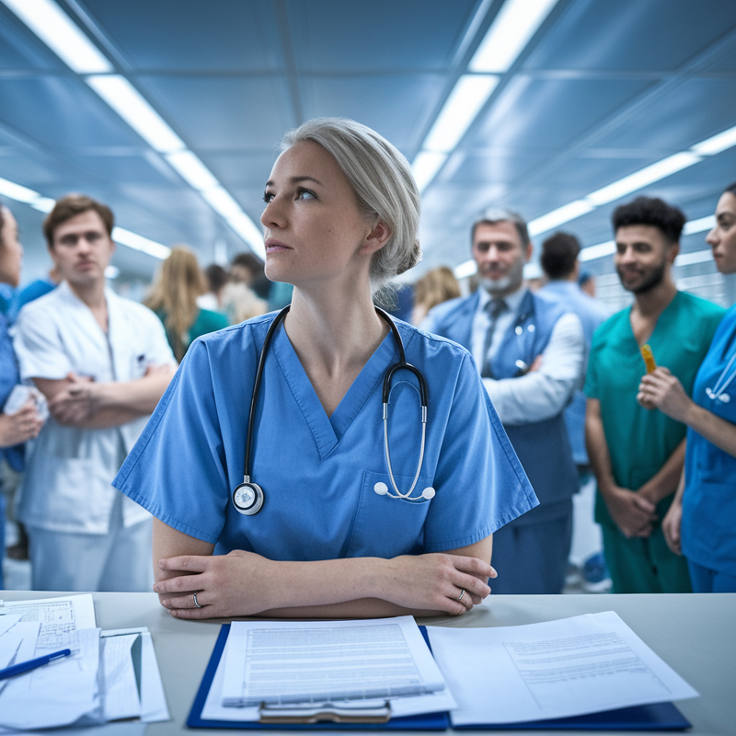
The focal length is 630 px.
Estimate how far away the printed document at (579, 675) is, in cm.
81.6
